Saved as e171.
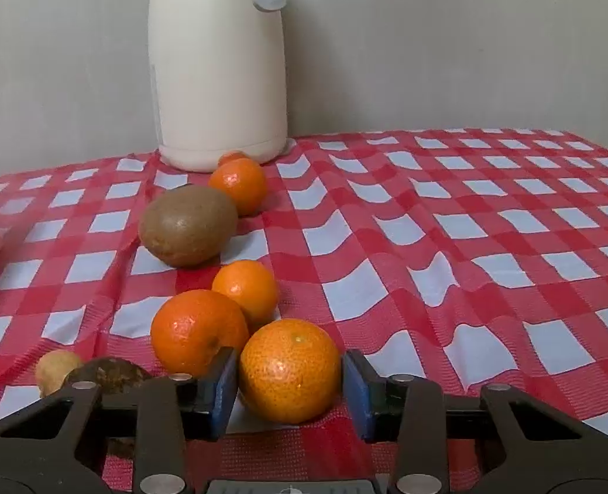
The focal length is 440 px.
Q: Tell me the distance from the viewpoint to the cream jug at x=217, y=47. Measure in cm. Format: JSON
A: {"result_cm": 33.6}
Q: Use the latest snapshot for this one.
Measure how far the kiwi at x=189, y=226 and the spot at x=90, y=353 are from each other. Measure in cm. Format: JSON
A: {"result_cm": 8.9}
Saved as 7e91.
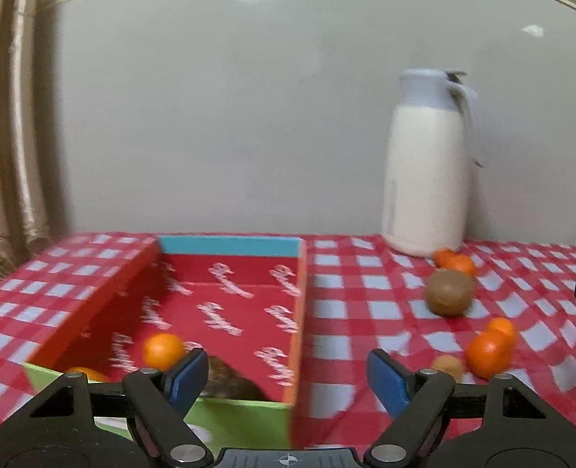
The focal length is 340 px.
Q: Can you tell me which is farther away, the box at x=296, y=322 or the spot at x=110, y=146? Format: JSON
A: {"result": "spot at x=110, y=146"}
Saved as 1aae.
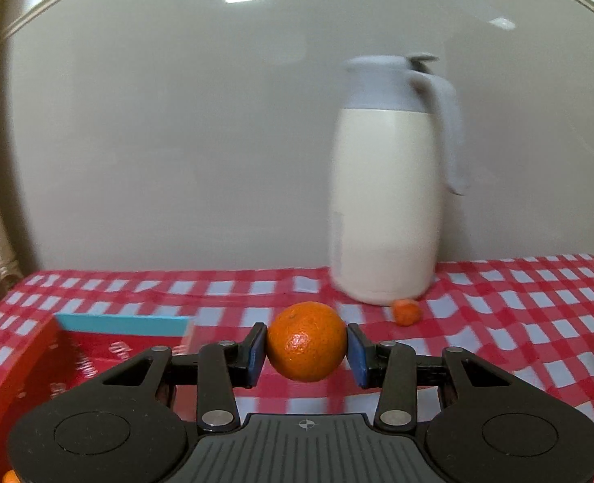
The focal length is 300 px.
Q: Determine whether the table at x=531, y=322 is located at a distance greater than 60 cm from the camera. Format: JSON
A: {"result": false}
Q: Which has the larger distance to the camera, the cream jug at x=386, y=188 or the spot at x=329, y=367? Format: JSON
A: {"result": "cream jug at x=386, y=188"}
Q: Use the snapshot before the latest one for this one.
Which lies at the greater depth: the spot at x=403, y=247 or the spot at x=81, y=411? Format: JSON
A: {"result": "spot at x=403, y=247"}
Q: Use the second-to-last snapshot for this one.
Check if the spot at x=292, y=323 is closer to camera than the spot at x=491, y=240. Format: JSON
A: {"result": true}
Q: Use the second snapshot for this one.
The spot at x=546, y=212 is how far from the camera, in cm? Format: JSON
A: {"result_cm": 55.0}
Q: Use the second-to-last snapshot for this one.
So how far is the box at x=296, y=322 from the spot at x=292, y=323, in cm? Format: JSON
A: {"result_cm": 10.3}
